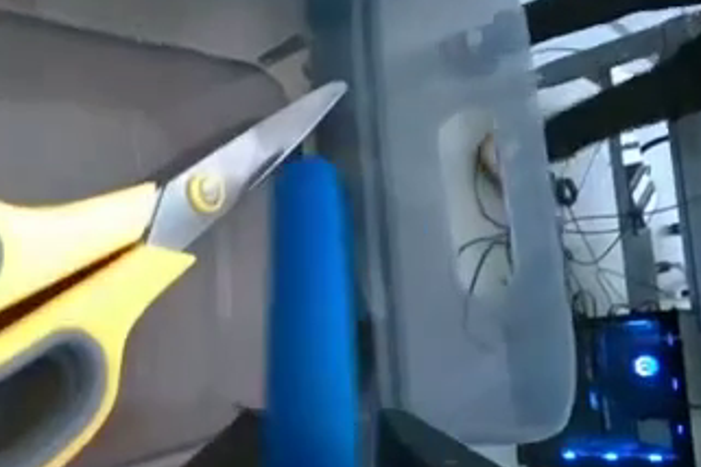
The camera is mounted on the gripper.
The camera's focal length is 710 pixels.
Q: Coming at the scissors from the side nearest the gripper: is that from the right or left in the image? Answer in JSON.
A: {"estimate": "right"}
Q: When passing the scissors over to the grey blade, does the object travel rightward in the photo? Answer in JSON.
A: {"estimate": "yes"}
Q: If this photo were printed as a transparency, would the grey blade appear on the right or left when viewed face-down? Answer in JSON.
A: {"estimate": "right"}
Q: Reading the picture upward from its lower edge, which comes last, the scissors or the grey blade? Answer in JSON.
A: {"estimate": "the grey blade"}
